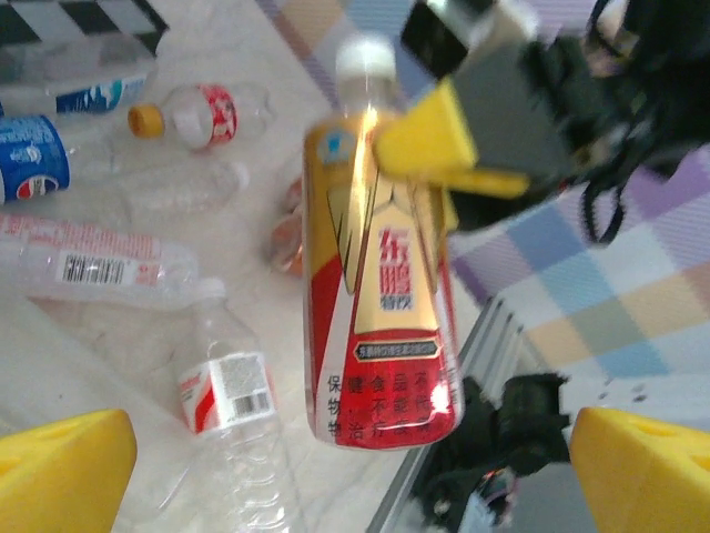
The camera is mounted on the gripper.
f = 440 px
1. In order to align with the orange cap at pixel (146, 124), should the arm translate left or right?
Left.
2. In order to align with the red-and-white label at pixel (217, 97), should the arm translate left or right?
Left.
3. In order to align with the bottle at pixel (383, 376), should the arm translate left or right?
Right.
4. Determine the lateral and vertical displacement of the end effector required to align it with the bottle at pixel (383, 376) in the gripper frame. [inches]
Right 0.5 in, then down 1.7 in.
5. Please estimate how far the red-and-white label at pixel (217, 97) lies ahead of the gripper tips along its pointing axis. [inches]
15.5 in.
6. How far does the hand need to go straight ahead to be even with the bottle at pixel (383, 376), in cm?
6.9 cm.
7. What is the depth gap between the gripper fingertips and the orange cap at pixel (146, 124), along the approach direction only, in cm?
33.8 cm.
